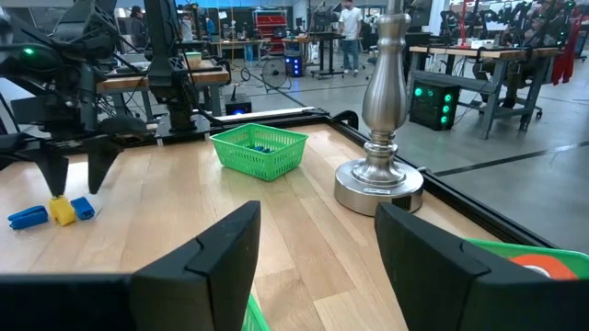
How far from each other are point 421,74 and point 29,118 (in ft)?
11.289

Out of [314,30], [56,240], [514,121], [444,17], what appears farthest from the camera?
[314,30]

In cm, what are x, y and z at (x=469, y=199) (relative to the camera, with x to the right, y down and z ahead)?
(23.6, 4.5, 39.8)

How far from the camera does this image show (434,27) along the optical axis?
336.3 centimetres

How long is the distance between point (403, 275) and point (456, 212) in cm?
36.6

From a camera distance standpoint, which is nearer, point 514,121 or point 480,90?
point 480,90

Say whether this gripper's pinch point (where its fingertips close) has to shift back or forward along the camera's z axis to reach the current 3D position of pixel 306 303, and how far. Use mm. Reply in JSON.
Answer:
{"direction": "forward", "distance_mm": 166}

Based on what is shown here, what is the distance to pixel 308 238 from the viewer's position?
36.3 cm

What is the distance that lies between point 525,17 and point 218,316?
3.409m

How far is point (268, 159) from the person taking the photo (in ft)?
1.566

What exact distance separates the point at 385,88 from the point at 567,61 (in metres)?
3.602

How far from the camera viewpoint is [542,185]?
202.1 cm

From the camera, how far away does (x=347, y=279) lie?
0.981ft

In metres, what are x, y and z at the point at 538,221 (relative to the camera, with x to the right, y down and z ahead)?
(1.372, 0.307, 1.658)

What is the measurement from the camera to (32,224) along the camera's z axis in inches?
15.90

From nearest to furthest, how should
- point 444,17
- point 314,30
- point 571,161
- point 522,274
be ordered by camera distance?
point 522,274 → point 571,161 → point 444,17 → point 314,30

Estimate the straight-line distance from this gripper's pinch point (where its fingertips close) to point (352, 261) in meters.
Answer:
0.237

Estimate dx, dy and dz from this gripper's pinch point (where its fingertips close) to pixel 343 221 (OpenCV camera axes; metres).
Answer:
(0.055, 0.053, 0.283)

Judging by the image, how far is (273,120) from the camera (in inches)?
30.85

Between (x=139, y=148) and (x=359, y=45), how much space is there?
4.694 metres

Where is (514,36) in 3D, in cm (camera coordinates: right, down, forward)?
(187.9, -110.7, 251.6)

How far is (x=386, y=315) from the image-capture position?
0.853 feet

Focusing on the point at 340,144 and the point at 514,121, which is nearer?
the point at 340,144

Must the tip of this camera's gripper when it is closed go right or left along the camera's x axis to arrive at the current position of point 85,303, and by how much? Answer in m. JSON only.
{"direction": "left", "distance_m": 0.035}

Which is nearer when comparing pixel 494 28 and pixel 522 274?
pixel 522 274

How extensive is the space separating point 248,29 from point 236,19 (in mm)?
201

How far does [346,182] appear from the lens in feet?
1.376
